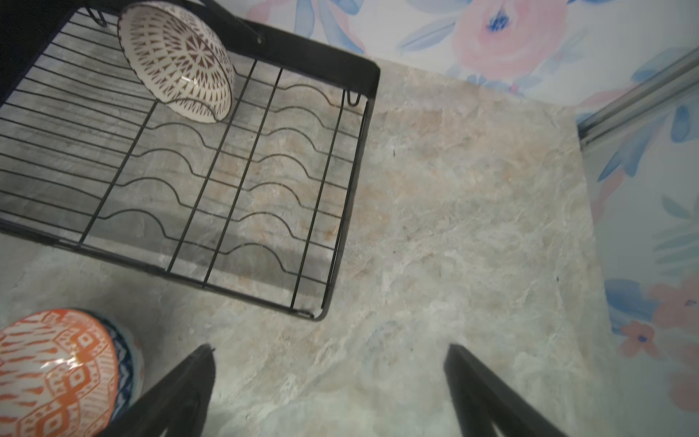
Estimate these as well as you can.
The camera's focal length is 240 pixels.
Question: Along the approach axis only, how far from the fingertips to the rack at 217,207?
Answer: 20.3 cm

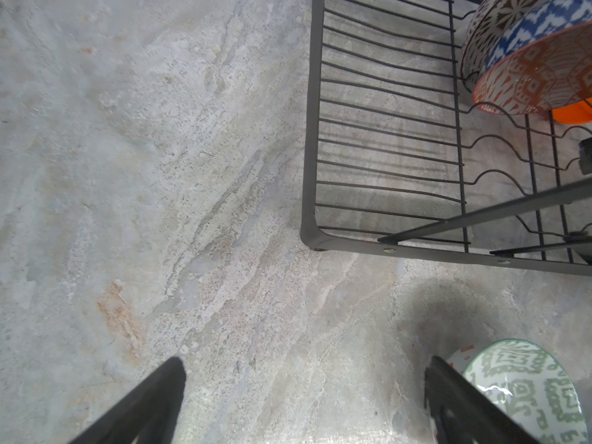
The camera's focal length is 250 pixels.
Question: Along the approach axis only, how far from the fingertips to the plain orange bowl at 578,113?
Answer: 24.8 cm

